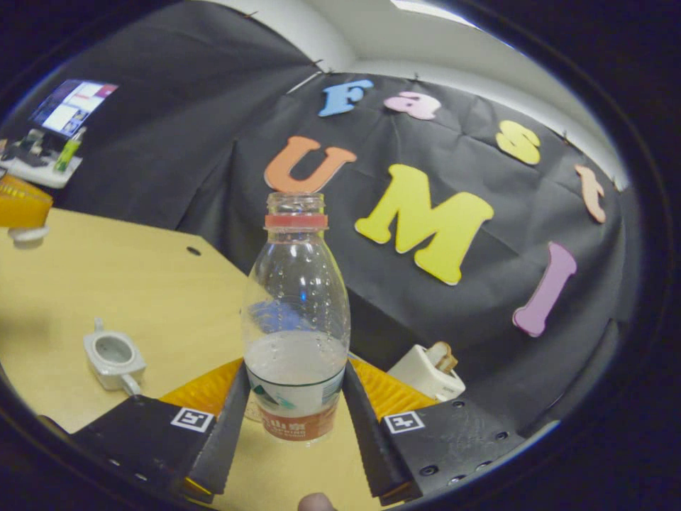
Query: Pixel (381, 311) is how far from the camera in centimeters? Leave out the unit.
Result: 59.0
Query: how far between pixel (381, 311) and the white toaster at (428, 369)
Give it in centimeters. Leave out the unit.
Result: 24.1
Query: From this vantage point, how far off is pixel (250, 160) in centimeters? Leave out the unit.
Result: 85.8
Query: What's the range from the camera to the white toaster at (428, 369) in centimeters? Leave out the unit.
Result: 37.4
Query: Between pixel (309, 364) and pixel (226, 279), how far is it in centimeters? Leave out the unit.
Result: 64.8
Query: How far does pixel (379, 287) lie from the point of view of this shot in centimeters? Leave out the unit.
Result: 60.5
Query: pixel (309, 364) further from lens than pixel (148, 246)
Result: No.
